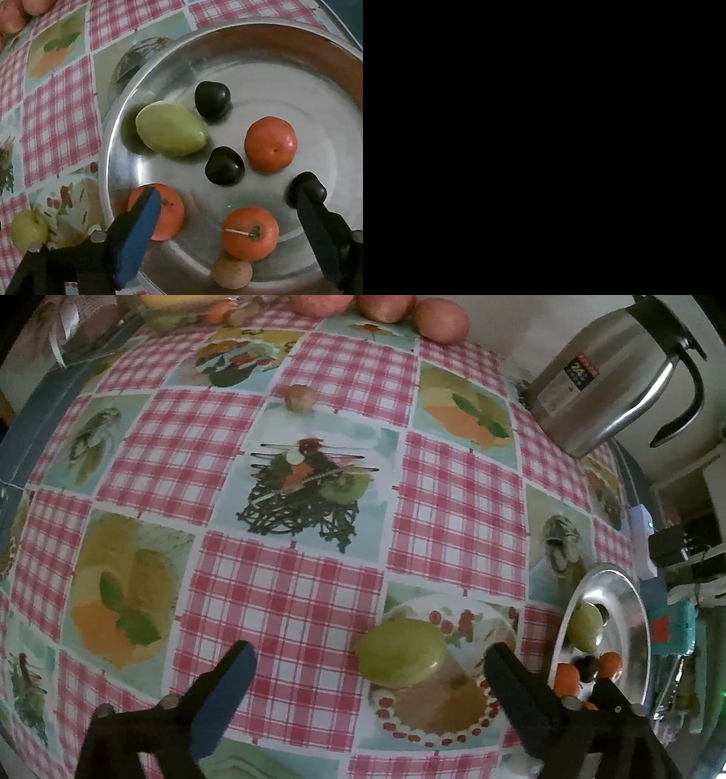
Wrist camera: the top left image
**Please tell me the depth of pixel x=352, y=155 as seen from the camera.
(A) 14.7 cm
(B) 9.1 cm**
(A)

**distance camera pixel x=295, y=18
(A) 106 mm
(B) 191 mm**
(B)

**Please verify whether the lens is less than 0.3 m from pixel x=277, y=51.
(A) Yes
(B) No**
(A)

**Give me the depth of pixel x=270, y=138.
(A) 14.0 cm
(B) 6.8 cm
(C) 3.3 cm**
(A)

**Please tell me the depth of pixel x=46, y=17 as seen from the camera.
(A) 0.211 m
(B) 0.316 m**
(B)

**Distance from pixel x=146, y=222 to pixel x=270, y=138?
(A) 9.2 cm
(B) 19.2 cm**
(A)

